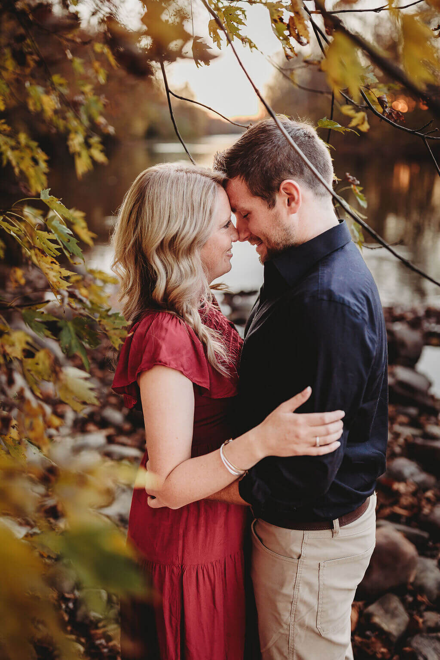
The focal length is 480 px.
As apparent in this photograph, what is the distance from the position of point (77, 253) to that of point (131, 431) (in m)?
3.60

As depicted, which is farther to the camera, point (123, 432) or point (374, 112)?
point (123, 432)

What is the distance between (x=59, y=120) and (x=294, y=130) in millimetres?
2080

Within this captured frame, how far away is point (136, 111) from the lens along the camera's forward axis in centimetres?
1309

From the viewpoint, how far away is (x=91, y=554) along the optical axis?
58 cm

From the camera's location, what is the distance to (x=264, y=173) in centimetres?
177

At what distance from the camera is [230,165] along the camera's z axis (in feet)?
6.30

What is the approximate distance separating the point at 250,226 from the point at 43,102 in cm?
190

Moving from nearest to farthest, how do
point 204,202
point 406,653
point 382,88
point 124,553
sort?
point 124,553 → point 204,202 → point 382,88 → point 406,653

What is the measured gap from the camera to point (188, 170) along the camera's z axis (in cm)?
182

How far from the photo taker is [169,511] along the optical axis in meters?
1.82

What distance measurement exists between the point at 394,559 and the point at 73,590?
2.01m

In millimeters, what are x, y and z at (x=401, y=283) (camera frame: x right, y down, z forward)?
(4105, -1054, 10836)

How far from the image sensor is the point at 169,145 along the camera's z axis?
56.2m

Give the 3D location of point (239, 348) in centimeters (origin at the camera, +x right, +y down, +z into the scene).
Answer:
(8, 8, 202)

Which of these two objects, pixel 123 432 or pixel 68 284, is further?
pixel 123 432

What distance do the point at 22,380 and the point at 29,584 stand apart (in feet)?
8.80

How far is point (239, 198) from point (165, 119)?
97.0 feet

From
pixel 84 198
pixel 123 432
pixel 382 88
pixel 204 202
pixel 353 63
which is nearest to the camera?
pixel 353 63

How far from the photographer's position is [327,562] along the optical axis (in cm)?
171

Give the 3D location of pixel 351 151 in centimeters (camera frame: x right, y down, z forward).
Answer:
(1169, -1594, 4269)

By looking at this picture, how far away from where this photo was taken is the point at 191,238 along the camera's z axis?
5.83 ft

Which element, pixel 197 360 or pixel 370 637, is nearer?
pixel 197 360
